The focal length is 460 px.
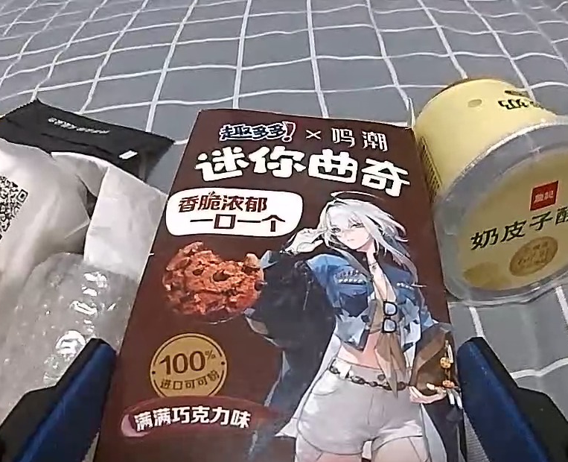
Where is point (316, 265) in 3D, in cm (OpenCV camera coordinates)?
(0.9, 1.0, 12.9)

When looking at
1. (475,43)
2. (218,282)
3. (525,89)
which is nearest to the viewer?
(218,282)

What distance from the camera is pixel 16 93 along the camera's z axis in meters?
0.290

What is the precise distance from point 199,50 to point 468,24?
8.44 inches

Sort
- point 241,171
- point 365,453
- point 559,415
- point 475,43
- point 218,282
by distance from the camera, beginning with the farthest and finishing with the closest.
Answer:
point 475,43, point 241,171, point 218,282, point 365,453, point 559,415

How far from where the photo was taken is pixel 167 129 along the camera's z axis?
25.1 cm

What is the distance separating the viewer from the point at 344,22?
322 millimetres

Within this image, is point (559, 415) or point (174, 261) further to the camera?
point (174, 261)

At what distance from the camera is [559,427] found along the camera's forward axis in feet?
0.237

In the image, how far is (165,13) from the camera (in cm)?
35.1

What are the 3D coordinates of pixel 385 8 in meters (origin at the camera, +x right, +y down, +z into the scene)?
(0.082, -0.181, 0.338)

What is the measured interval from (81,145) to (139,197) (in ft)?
0.287

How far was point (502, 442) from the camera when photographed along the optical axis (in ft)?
0.268

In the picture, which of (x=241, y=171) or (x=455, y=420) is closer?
(x=455, y=420)

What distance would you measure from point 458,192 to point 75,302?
0.434ft

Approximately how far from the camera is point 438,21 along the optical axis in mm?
325

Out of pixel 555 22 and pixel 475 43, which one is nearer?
pixel 475 43

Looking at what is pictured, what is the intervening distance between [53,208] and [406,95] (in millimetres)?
205

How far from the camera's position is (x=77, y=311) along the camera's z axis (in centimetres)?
13.8

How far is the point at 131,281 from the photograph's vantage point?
0.148 metres

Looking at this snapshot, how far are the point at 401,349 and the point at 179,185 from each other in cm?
8.9

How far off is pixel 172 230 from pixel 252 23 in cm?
24.6

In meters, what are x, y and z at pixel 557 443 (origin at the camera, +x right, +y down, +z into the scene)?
(0.051, 0.040, 0.068)
